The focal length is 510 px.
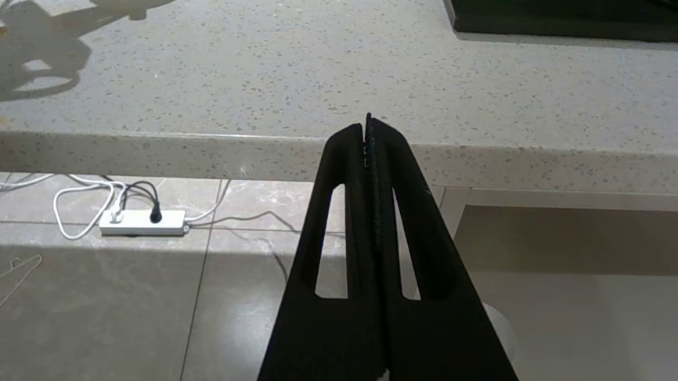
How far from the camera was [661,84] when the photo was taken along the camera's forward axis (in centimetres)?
37.2

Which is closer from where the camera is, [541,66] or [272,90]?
[272,90]

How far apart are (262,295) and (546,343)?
28.07 inches

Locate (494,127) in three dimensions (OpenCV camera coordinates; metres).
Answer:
(0.101, -0.042, 0.327)

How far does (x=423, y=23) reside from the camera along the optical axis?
41.7cm

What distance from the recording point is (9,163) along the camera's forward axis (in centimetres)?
30.5

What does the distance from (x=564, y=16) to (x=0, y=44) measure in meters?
0.458

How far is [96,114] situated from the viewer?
31.5 cm

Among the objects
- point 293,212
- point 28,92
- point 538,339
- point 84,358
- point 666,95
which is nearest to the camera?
point 28,92

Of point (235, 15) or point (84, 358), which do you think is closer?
point (235, 15)

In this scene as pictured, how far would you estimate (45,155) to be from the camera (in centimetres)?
30.2

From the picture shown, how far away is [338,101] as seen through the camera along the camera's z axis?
13.33 inches

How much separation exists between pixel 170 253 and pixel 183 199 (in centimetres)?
17.3

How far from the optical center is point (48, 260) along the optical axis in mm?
1213

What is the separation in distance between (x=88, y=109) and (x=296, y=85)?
0.451 feet

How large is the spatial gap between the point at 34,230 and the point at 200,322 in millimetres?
516

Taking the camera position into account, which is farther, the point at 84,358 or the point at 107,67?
the point at 84,358

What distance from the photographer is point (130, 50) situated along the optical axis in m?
0.370

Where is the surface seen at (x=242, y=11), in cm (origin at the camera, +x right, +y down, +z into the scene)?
(-8.3, -15.4, 41.9)

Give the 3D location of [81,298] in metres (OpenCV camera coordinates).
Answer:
(-0.600, 0.250, 1.163)

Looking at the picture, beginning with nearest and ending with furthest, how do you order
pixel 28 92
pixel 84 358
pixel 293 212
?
1. pixel 28 92
2. pixel 84 358
3. pixel 293 212

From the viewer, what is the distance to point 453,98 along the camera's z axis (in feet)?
1.133

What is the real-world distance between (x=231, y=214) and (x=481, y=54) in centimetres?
103.0
